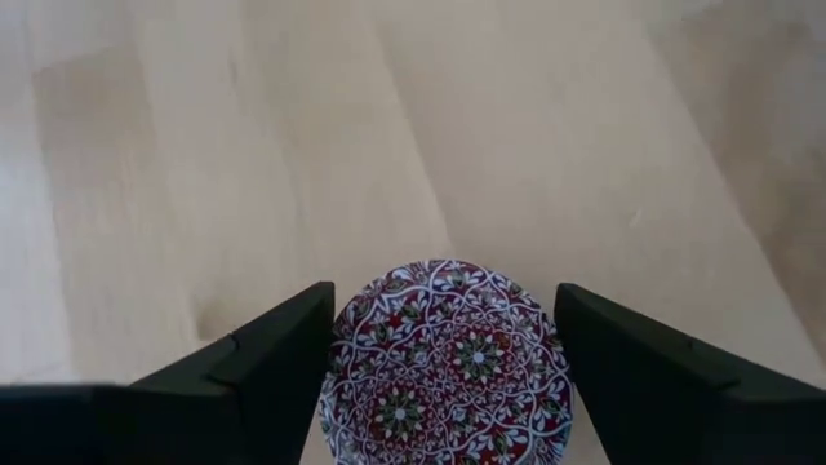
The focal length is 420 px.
Where is the round patterned tin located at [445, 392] relative to my fingertips, in my own frame?
0.3 cm left, then 1.1 cm down, then 2.1 cm back.

